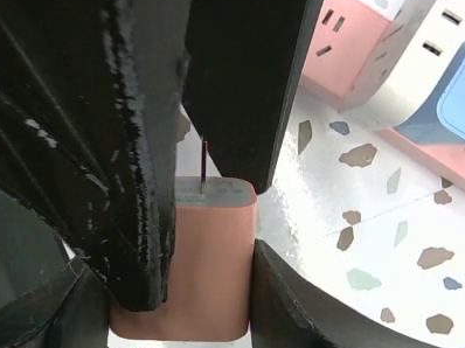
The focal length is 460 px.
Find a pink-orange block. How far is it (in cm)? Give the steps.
Location: (210, 229)
Opposite edges: (177, 340), (191, 177)
Apparent size = √((191 − 177)² + (340 − 177)²) = 164 px
Actual size ≈ 4.7 cm
Depth = focal length × actual size ÷ apparent size = 460 × 4.7 ÷ 164 = 13.2 cm
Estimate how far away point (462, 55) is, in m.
0.180
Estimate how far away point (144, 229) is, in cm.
8.7
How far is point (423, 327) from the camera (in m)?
0.260
